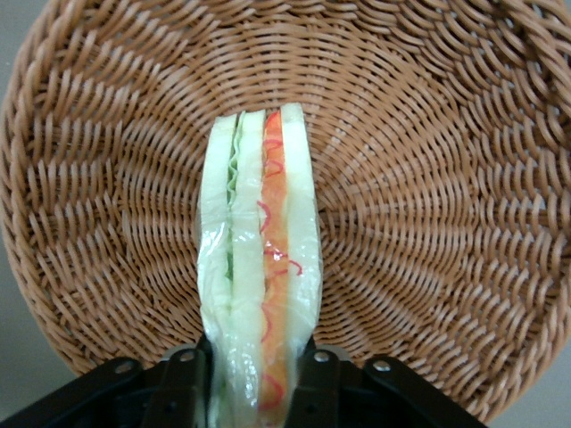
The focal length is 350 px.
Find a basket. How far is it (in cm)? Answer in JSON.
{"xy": [428, 179], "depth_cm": 19.3}
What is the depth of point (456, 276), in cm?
21.0
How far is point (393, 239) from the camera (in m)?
0.203
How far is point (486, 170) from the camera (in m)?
0.192
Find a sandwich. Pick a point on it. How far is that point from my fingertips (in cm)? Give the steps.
Where the fingertips would meet: pixel (262, 329), depth ≈ 16.3 cm
Sandwich: pixel (260, 294), depth ≈ 13.3 cm
Forward = object depth - fingertip depth = 13.3 - 16.3 = -3.0 cm
Right of the fingertips ≈ 0.2 cm
Down from the fingertips ≈ -2.3 cm
Straight-line distance = √(forward² + right² + down²) = √((-3.0)² + 0.2² + (-2.3)²) = 3.8 cm
